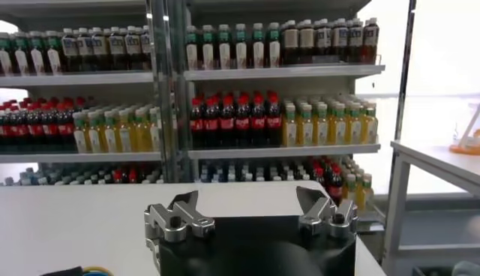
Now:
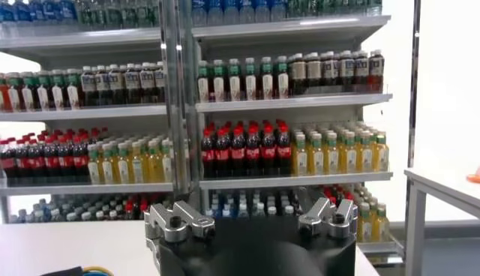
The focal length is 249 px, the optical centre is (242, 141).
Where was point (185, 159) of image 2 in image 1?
[173, 129]
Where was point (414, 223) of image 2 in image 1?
[396, 195]
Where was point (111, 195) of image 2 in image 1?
[99, 164]
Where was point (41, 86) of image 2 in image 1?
[19, 49]
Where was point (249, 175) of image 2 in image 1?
[238, 145]
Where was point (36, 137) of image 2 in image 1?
[18, 104]
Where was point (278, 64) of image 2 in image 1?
[270, 31]
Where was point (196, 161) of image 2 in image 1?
[185, 131]
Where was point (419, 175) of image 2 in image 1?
[405, 146]
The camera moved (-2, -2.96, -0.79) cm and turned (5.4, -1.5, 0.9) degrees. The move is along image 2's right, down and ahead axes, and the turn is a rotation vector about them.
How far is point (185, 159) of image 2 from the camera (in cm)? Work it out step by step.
Same point in image 1: (173, 129)
Lens distortion: small
Without the rotation = (173, 129) rotated by (-5.4, 1.5, -0.9) degrees = (180, 154)
Parallax in x = 180 - 185 = -5 px, too small to triangulate
Estimated depth ≈ 105.6 cm
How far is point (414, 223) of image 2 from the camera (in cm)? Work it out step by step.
Same point in image 1: (396, 195)
Lens distortion: small
Without the rotation = (396, 195) rotated by (-5.4, 1.5, -0.9) degrees = (410, 219)
Parallax in x = 410 - 414 = -4 px, too small to triangulate
Estimated depth ≈ 94.4 cm
